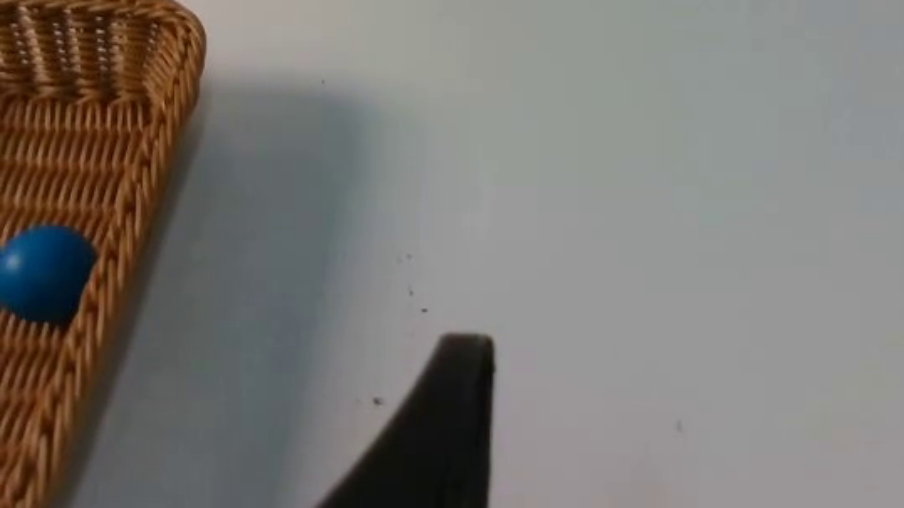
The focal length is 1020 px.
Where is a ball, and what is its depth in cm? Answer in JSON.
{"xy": [42, 275], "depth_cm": 44.8}
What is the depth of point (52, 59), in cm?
54.2
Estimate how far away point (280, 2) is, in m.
0.619
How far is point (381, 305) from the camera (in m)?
0.496
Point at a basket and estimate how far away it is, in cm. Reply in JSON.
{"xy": [101, 139], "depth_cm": 53.7}
